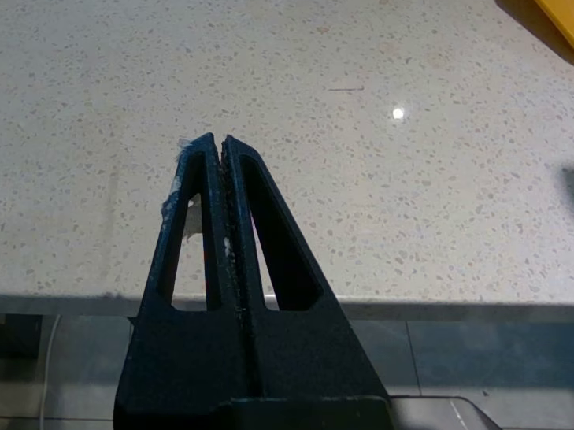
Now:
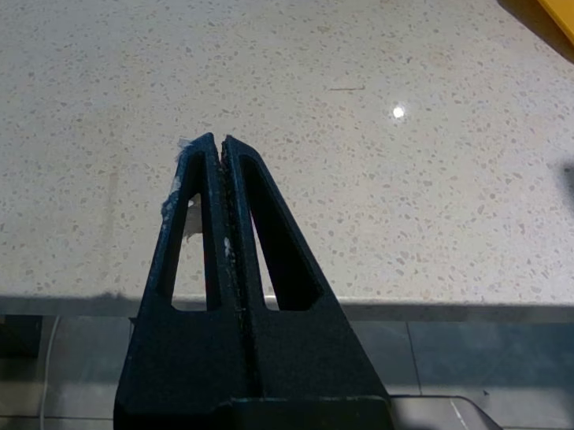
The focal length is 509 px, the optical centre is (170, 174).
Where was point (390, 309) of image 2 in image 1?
[388, 308]
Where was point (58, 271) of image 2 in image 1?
[59, 270]
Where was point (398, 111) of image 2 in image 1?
[397, 111]
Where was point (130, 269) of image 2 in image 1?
[130, 269]
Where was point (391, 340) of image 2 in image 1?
[391, 341]
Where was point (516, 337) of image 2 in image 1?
[515, 338]
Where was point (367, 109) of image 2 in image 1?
[366, 110]
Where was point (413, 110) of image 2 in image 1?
[412, 111]
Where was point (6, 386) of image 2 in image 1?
[6, 387]
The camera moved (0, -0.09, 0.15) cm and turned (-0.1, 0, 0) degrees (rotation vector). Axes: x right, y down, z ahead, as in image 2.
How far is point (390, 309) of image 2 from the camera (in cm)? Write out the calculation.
In image 1: (388, 308)
Lens distortion: small
With the camera's turn undone = (388, 308) rotated by (0.1, 0, 0) degrees = (388, 307)
Disparity in x = 388 - 390 = -2 px, too small to triangulate
Estimated depth ≈ 28.0 cm
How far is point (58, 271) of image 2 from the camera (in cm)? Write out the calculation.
In image 1: (59, 270)
Lens distortion: small
With the camera's turn undone = (59, 270) rotated by (0.1, 0, 0) degrees = (59, 269)
Disparity in y = 269 - 271 = -2 px, too small to triangulate
Estimated depth ≈ 28.8 cm
